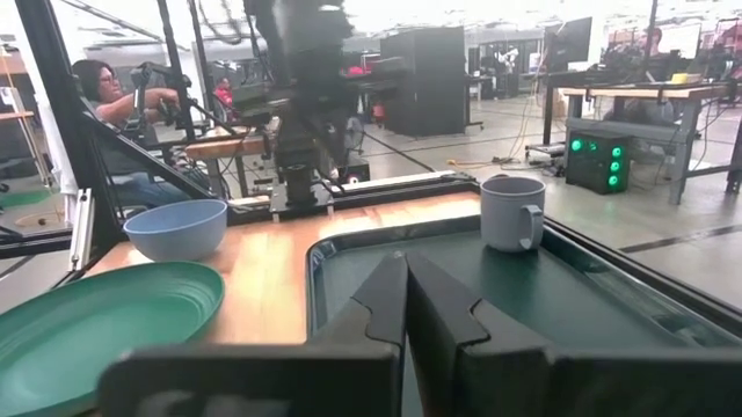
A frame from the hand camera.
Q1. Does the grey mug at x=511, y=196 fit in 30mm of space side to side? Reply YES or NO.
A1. NO

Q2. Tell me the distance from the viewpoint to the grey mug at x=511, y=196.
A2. about 511mm

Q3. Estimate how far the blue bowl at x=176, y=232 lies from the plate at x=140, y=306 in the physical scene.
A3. about 113mm

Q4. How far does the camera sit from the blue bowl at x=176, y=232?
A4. about 533mm

